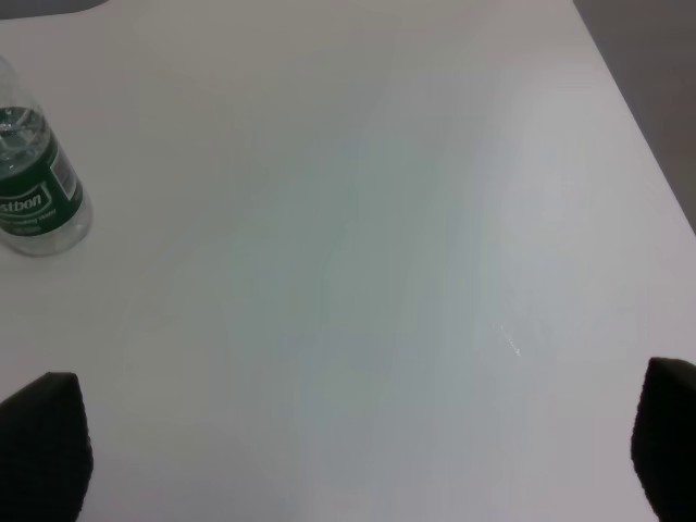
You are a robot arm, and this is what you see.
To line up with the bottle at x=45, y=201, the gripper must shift left.
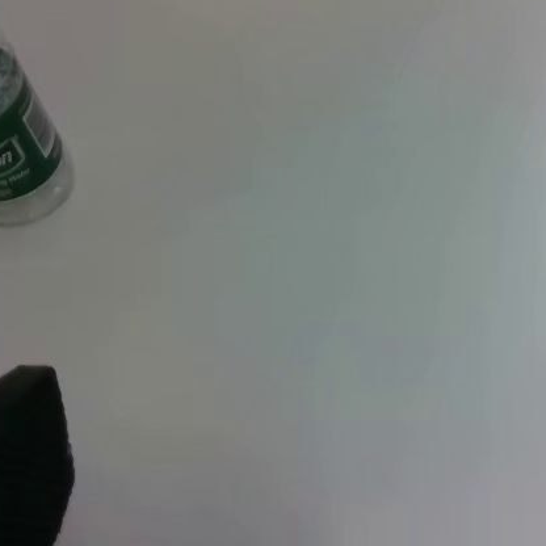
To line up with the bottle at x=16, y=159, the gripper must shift left.
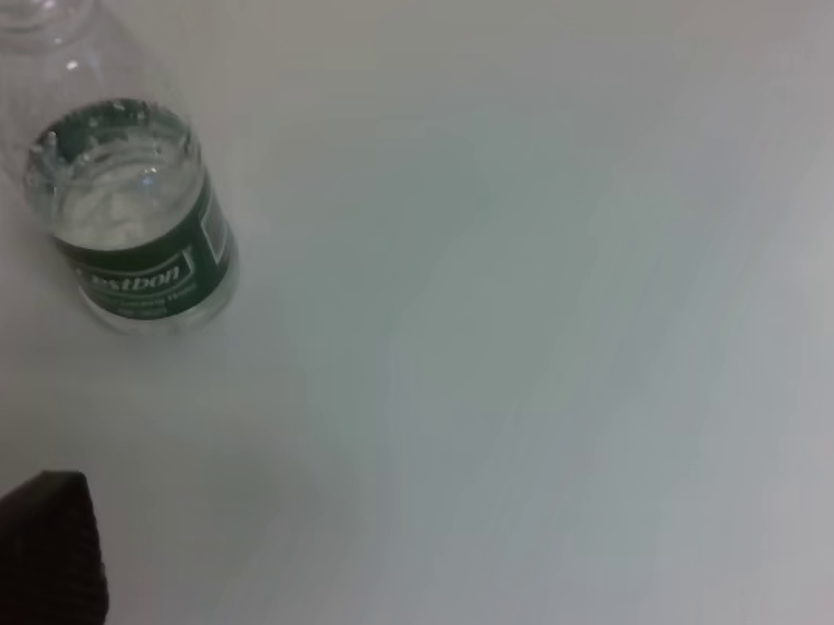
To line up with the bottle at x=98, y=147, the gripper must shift left.
